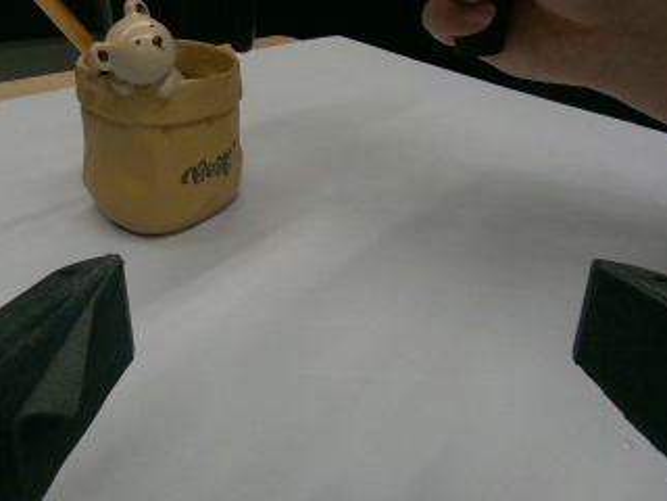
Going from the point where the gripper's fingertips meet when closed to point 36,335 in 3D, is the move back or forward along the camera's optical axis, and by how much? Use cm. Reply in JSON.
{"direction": "back", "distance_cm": 5.4}

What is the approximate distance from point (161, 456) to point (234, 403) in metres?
0.030

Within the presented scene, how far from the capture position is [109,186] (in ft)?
0.706

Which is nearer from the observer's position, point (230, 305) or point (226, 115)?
point (230, 305)

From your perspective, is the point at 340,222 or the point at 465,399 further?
the point at 340,222

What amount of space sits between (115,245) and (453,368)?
171 millimetres

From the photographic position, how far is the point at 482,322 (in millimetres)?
217

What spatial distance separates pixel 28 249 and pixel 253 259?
0.109m

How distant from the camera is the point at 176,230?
0.233 m

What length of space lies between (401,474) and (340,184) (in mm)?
190

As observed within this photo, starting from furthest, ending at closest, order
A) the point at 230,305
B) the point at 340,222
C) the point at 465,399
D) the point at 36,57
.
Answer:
the point at 36,57 > the point at 340,222 > the point at 230,305 > the point at 465,399

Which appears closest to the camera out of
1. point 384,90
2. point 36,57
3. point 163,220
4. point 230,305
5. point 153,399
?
point 153,399

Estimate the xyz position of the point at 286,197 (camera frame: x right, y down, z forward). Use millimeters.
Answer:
(-29, -33, 279)

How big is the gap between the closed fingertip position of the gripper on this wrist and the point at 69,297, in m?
0.063

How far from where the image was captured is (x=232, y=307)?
20.0cm

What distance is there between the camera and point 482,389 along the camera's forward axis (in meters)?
0.186

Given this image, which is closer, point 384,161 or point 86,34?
point 86,34

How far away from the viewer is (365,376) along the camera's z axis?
0.598ft

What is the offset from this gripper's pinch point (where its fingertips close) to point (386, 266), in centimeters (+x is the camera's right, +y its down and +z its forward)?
(2.5, 0.1, 12.6)

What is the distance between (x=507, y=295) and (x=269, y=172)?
0.165 meters

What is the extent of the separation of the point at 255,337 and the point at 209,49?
159 millimetres

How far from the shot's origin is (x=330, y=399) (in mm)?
171

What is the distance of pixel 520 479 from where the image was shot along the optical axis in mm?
158

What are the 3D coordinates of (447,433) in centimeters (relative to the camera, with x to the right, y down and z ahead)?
(4.1, 6.7, 16.8)

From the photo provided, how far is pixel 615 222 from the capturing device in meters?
0.313

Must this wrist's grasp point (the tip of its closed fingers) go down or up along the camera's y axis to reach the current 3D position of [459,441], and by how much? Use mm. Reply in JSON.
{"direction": "down", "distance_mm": 61}

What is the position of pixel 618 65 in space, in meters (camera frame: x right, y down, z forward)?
(0.126, -0.082, 0.208)
